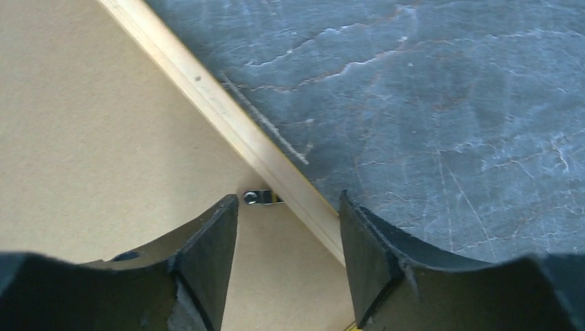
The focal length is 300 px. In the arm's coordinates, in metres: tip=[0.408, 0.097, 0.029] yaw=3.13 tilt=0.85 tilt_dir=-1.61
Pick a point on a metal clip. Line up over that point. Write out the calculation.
Metal clip: pixel (259, 196)
Spot straight below the gripper: (287, 198)
Gap right in the picture ~ -0.015 m
Gap up in the picture ~ 0.000 m
Picture right, in the arm's axes = (cos(yaw), sin(yaw)) = (cos(3.13), sin(3.13)) = (-1.000, 0.012)
Picture up, in the arm's axes = (-sin(yaw), cos(yaw)) = (-0.012, -1.000)
Move = gap right * picture right + gap up * picture up = -0.015 * (-1.000, 0.012) + 0.000 * (-0.012, -1.000) = (0.015, 0.000) m
Goal = tip + move = (0.408, 0.097) + (0.015, 0.000) = (0.423, 0.097) m
Length of the move = sqrt(0.015**2 + 0.000**2) = 0.015 m
Already lined up (within 0.02 m)? 0.015 < 0.02, so yes
